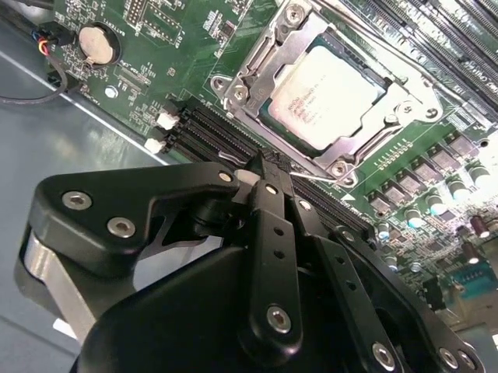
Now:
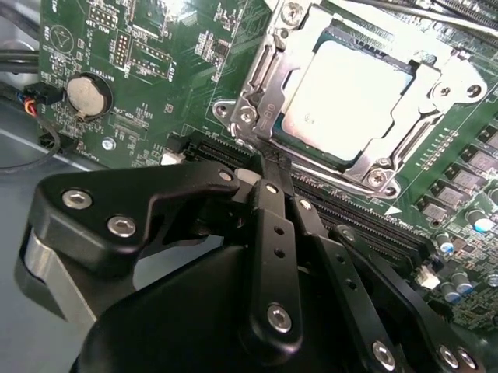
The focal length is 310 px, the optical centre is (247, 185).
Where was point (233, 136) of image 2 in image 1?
[225, 109]
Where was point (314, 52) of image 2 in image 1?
[307, 52]
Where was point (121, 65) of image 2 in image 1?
[133, 23]
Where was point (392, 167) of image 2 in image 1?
[353, 162]
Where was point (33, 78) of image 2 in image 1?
[45, 13]
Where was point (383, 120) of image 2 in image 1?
[353, 122]
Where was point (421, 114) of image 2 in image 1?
[385, 124]
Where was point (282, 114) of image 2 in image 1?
[270, 99]
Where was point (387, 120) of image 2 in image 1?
[356, 123]
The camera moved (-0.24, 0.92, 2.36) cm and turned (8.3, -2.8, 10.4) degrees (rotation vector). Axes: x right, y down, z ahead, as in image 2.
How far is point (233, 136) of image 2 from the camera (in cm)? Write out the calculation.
Same point in image 1: (225, 109)
Lens distortion: small
Without the rotation = (225, 109) rotated by (-8.3, 2.8, -10.4) degrees = (231, 159)
Parallax in y = 159 - 136 = 23 px
Pixels from centre = 159 - 185 = -26 px
Depth = (focal length * move down - pixels from centre * move ahead) / parallax = (310 * 0.92 - (-26) * 2.36) / 23 = (285.2 - (-61.36)) / 23 = 346.56 / 23 = 15.1 cm
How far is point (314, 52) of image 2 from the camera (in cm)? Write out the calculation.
Same point in image 1: (307, 52)
Lens distortion: small
Without the rotation = (307, 52) rotated by (-8.3, 2.8, -10.4) degrees = (299, 92)
Parallax in y = 92 - 52 = 40 px
Pixels from centre = 92 - 185 = -93 px
Depth = (focal length * move down - pixels from centre * move ahead) / parallax = (310 * 0.92 - (-93) * 2.36) / 40 = (285.2 - (-219.48)) / 40 = 504.68 / 40 = 12.6 cm
